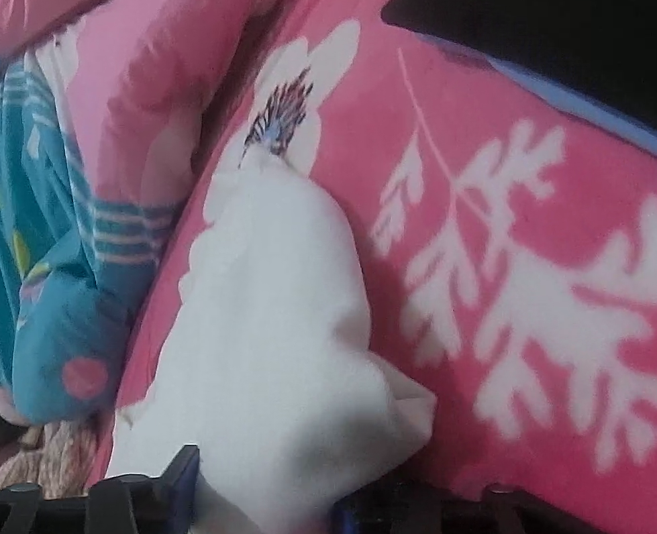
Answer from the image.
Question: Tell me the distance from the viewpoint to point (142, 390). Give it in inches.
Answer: 18.7 in.

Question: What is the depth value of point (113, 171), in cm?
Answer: 49.2 cm.

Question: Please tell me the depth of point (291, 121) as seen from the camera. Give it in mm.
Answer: 358 mm.

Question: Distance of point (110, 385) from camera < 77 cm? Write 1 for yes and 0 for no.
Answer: 1

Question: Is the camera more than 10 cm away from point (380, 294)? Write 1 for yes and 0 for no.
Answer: 1

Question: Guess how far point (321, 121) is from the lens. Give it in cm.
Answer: 29.9 cm.

